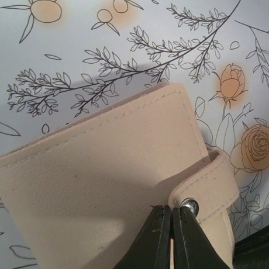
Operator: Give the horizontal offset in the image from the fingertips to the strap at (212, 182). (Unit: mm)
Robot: My estimate is 16 mm to the right.
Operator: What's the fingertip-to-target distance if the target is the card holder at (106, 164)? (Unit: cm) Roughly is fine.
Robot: 3 cm away.
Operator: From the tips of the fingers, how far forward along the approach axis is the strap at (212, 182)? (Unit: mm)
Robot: The strap at (212, 182) is 15 mm ahead.
